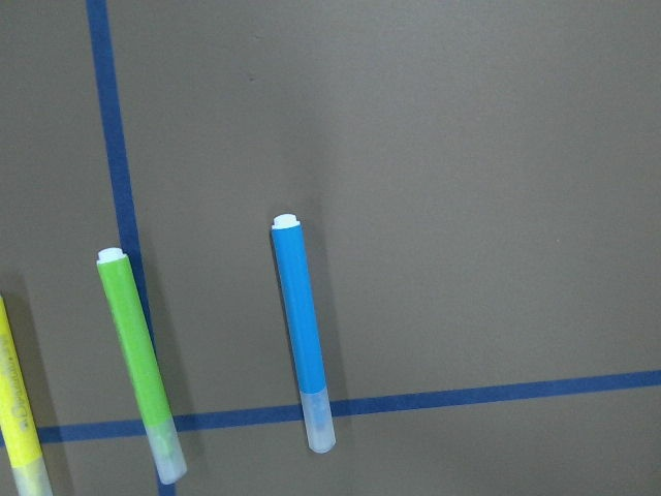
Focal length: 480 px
**Question:** What's the blue pen at (285, 229)'s width?
**Answer:** about 15 mm

**Question:** Let me know the length of the blue pen at (285, 229).
**Answer:** about 136 mm

